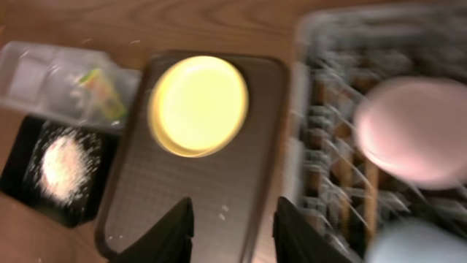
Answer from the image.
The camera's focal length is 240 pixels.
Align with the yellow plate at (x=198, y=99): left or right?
left
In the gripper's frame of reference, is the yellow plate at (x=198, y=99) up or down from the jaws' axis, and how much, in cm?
down: 5.9
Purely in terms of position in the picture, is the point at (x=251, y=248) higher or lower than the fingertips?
lower
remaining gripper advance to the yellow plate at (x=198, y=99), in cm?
35.1
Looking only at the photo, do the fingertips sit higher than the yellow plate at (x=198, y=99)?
no
